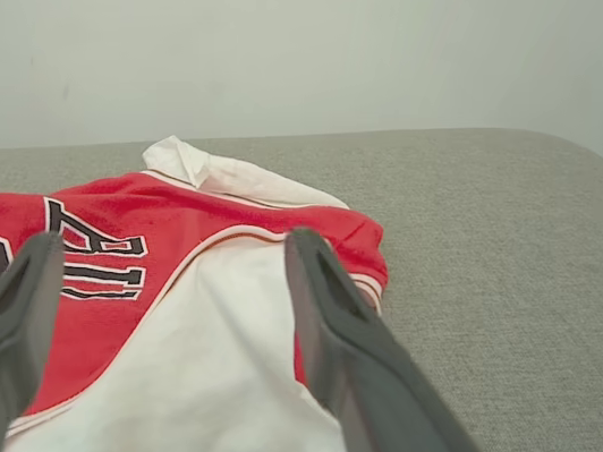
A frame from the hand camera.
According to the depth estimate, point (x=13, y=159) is 440 millimeters from the camera.
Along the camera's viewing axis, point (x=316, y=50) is 669 millimeters out.
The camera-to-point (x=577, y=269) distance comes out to 352 millimeters.
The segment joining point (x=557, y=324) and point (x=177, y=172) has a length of 238 millimeters.
